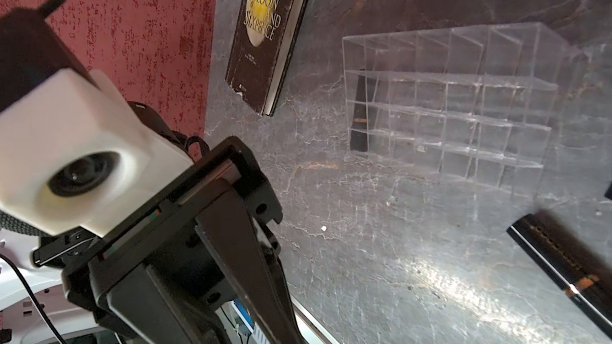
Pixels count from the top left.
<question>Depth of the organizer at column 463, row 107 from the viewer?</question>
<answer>Depth: 27.8 cm.</answer>
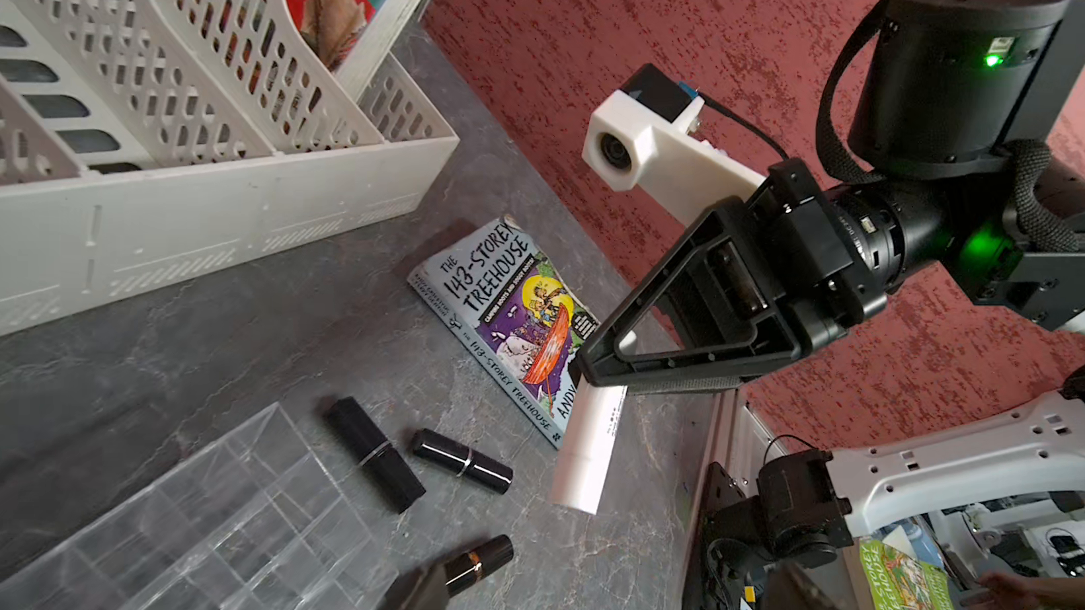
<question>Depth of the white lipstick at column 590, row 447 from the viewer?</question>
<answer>Depth: 16.3 cm.</answer>
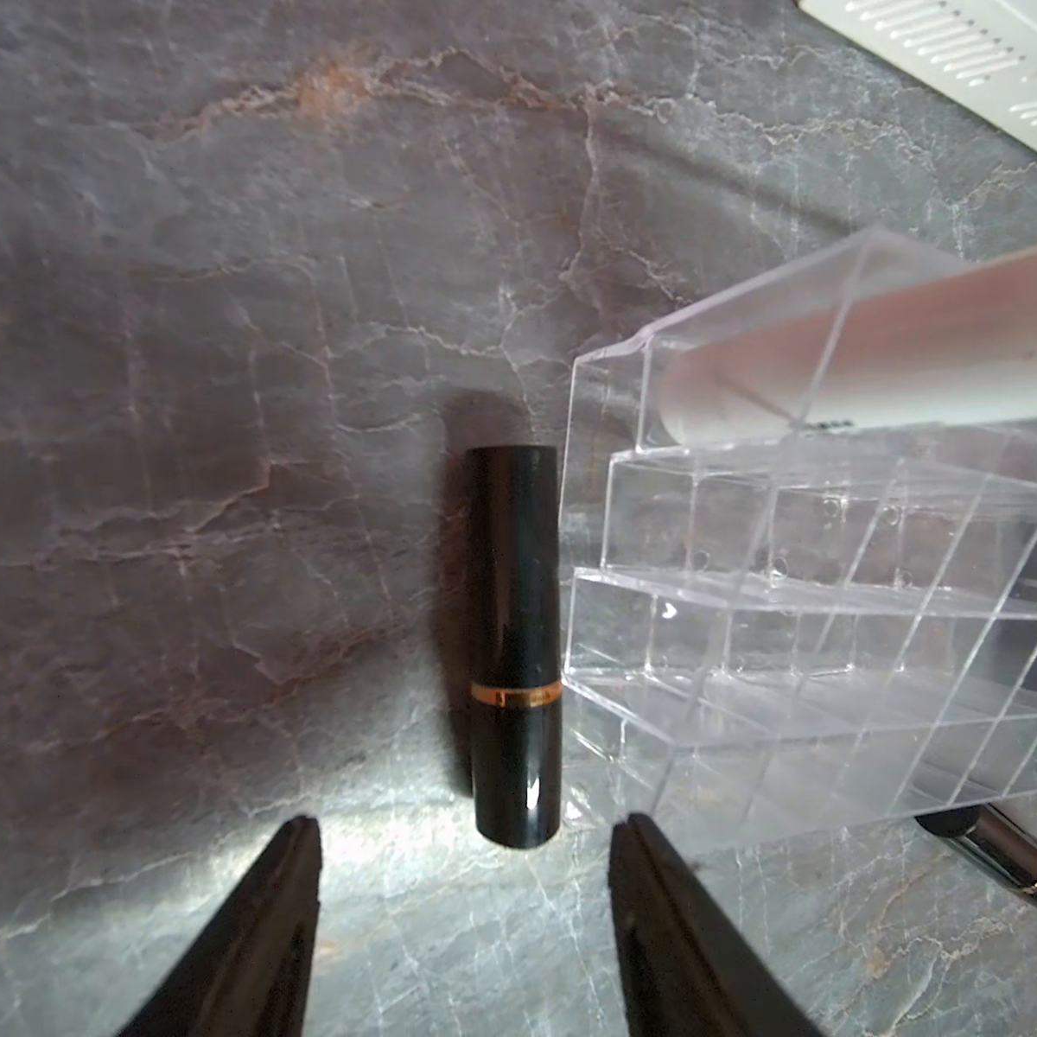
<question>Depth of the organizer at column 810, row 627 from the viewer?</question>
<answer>Depth: 17.3 cm.</answer>
